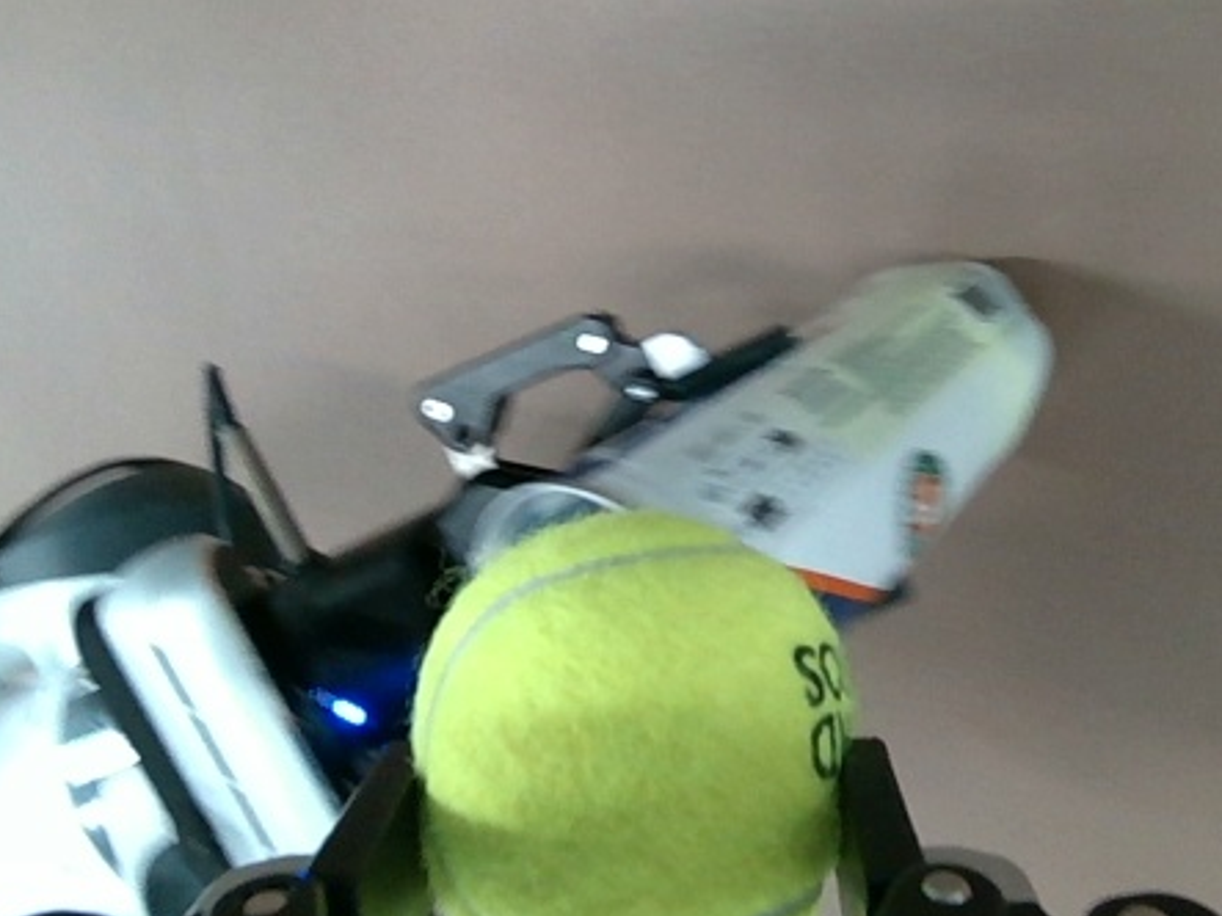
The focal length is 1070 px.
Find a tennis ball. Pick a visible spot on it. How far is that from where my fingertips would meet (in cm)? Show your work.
Where the fingertips would meet: pixel (634, 785), depth ~ 16.4 cm
Tennis ball: pixel (633, 721), depth ~ 12.4 cm
Forward = object depth - fingertip depth = 12.4 - 16.4 = -4.0 cm
Right of the fingertips ~ 0.2 cm
Down from the fingertips ~ -2.2 cm
Total distance = sqrt(forward**2 + right**2 + down**2) = sqrt((-4.0)**2 + 0.2**2 + (-2.2)**2) = 4.6 cm
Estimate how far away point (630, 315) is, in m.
0.49
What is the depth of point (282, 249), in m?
0.63
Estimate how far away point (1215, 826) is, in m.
0.40
